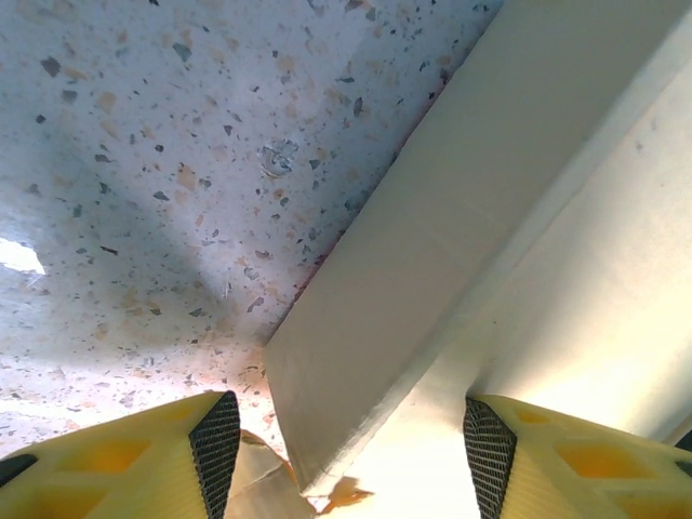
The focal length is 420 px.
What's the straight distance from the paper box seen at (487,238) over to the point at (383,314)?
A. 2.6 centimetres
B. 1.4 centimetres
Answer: A
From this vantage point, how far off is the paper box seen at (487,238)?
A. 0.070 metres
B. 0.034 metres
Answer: A
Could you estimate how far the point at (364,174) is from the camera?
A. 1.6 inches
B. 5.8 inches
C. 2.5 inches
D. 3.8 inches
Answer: D
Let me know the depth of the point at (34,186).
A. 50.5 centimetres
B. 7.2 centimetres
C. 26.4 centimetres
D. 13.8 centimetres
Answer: B
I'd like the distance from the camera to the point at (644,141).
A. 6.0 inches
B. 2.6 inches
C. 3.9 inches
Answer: B
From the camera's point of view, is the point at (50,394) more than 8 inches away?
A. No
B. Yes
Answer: A
